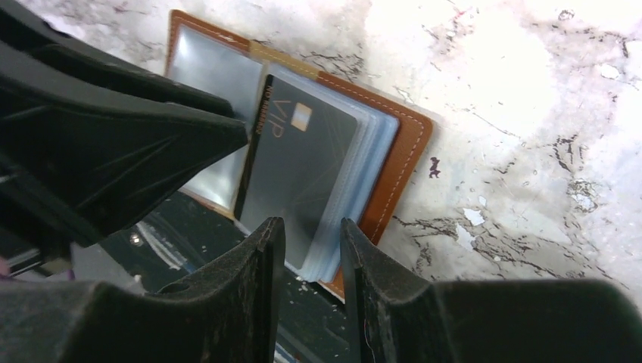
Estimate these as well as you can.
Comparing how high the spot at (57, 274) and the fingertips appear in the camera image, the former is lower.
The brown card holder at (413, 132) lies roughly 6.0 cm from the fingertips.
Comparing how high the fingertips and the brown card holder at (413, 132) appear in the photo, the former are lower.
